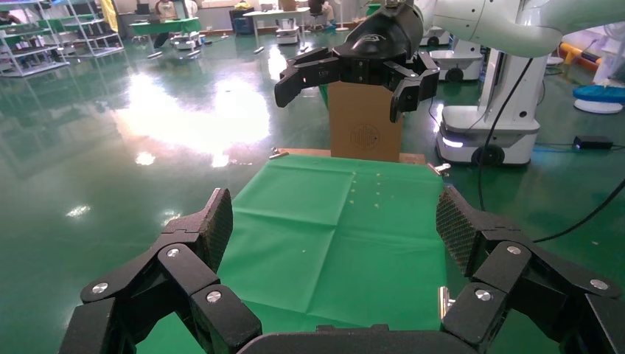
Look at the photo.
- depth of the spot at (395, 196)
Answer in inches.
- 35.2 in
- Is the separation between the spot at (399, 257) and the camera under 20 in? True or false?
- false
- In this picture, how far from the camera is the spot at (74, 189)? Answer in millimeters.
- 2080 mm
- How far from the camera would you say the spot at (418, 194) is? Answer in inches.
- 35.3 in
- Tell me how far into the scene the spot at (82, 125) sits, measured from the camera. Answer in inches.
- 114.5 in
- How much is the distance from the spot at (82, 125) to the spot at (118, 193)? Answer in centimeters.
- 135.8 cm
